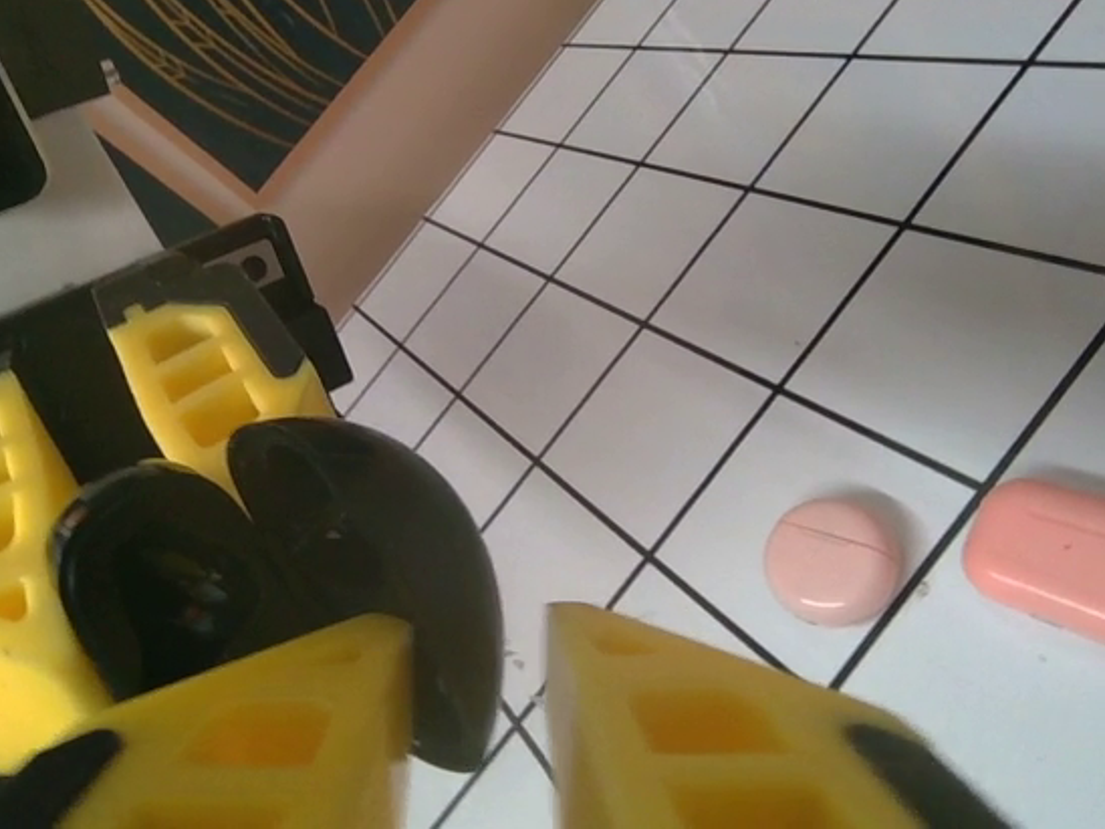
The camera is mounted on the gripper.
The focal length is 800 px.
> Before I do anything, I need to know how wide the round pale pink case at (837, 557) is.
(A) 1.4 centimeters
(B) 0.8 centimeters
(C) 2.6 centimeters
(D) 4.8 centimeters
(D)
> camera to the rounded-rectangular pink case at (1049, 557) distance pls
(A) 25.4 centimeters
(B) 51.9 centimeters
(A)
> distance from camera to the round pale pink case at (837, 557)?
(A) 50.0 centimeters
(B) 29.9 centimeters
(B)
